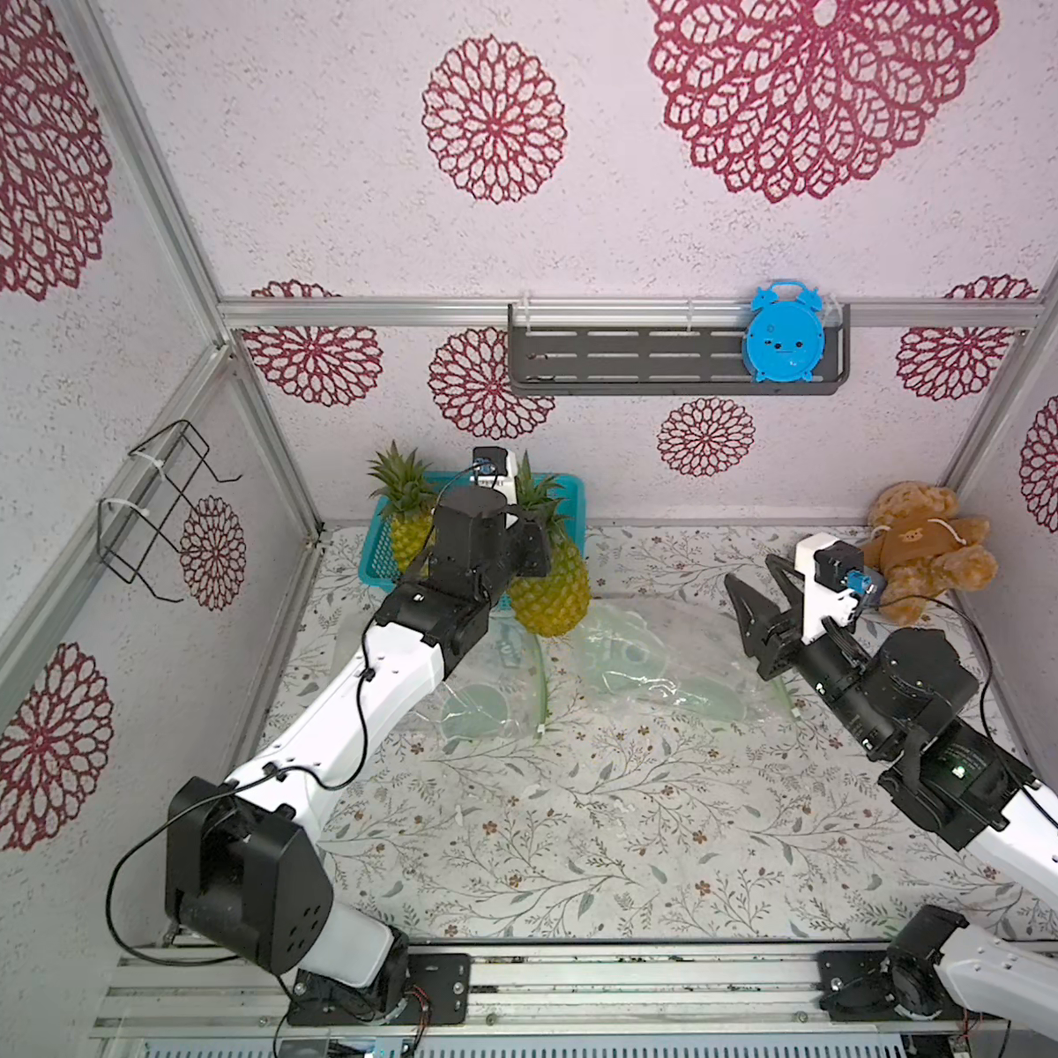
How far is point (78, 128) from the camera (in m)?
0.716
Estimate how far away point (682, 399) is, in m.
1.095
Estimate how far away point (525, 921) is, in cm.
80.7
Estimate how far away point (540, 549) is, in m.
0.713
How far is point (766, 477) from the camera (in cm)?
121.3
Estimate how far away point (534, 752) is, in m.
0.946
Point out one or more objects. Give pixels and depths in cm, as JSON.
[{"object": "blue alarm clock", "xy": [786, 336], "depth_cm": 90.2}, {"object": "black wire rack", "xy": [122, 530], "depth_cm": 73.4}, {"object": "brown teddy bear", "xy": [929, 551], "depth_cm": 107.5}]
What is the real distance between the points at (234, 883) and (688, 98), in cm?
90.8
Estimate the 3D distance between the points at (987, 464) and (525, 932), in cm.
104.4
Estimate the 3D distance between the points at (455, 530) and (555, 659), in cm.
50.4
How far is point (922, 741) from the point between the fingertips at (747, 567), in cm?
22.7
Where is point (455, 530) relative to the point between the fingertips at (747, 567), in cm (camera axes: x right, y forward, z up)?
-27.4, -7.1, 3.1
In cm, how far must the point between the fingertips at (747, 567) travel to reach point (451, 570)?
28.6
